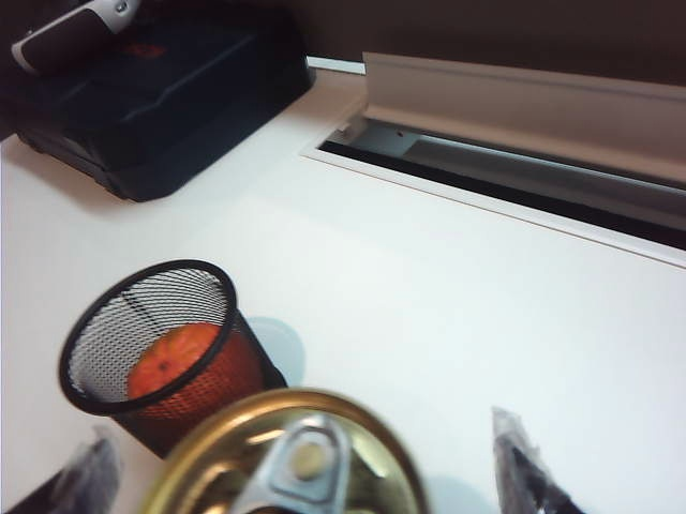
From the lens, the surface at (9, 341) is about 41 cm away.
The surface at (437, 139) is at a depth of 46 cm.
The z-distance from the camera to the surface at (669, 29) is 35 cm.
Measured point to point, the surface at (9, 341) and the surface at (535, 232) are 43 cm apart.
